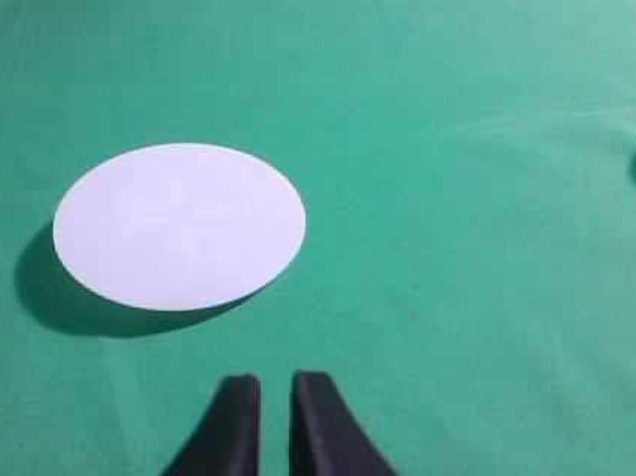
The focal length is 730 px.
### The white round plate at [179, 225] and pixel [54, 359]: which of them is farther from the lens? Answer in a sentence.
Given the white round plate at [179, 225] and pixel [54, 359], the farther one from the lens is the white round plate at [179, 225].

### What's the depth to pixel [102, 424] in inches? Answer in a sentence.
In this image, the depth of pixel [102, 424] is roughly 10.5 in.

### Work out how far pixel [355, 252] is from the camera's viewpoint. Measure in inches. Answer in a sentence.
The camera sees pixel [355, 252] at a depth of 12.9 in.

### Find the distance between pixel [118, 33] and the camera. Measure in inches. Answer in a sentence.
The range from the camera to pixel [118, 33] is 20.7 in.

### what is distance of pixel [64, 333] to the camera
Measure in inches. Answer in a sentence.
The distance between the lens and pixel [64, 333] is 12.0 in.

